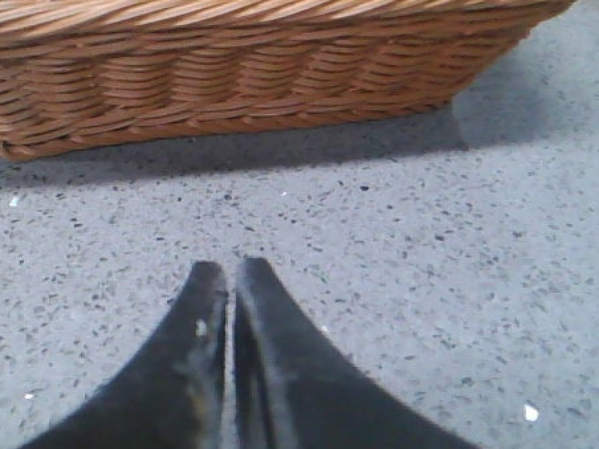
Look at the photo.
<question>Is the brown basket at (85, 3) higher or lower than the gripper's aim point in the wrist camera, and by what distance? [mm]</question>
<answer>48 mm up</answer>
<question>Is the brown basket found on the right side of the jaws from the camera's view?</question>
<answer>No</answer>
<question>How far should the end effector advance along its axis to be level with the brown basket? [mm]</question>
<answer>78 mm</answer>
